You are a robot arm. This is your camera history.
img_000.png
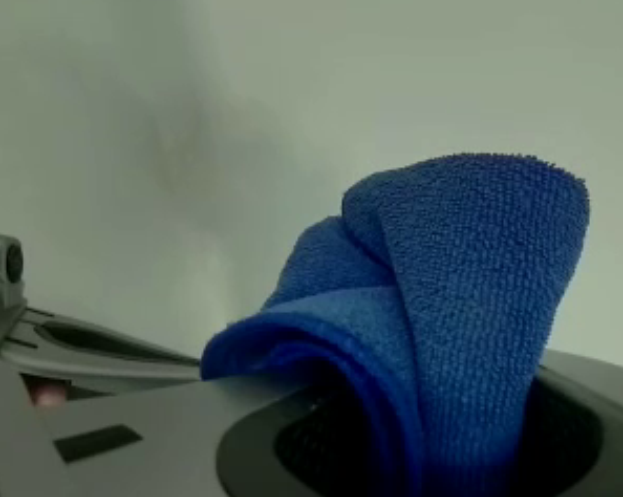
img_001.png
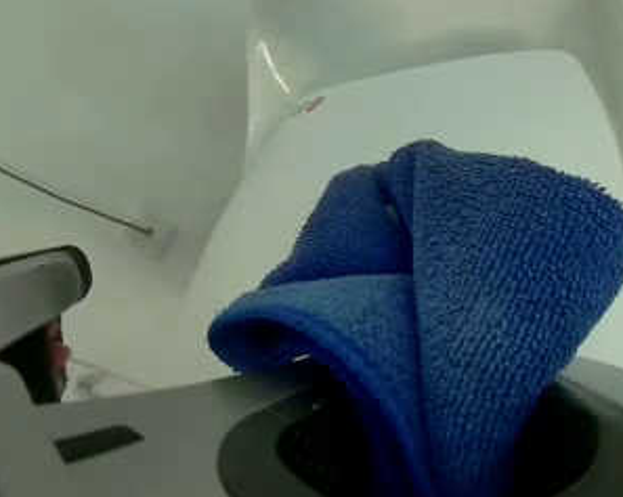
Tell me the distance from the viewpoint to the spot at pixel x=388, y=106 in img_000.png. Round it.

31cm.

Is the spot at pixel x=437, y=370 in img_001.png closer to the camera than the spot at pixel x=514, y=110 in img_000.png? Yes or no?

Yes.

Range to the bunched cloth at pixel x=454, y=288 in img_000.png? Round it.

7cm.

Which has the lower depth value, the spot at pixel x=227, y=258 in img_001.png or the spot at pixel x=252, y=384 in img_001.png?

The spot at pixel x=252, y=384 in img_001.png.

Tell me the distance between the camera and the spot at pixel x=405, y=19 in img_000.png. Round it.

27cm.

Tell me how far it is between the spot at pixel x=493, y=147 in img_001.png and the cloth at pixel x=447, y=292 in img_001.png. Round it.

14cm.

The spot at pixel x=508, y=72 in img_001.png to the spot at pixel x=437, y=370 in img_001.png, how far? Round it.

21cm.

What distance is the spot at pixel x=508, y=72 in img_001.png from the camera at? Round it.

17cm.

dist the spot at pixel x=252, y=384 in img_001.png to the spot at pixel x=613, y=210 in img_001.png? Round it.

10cm.

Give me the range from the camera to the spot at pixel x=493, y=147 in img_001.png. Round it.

16cm.

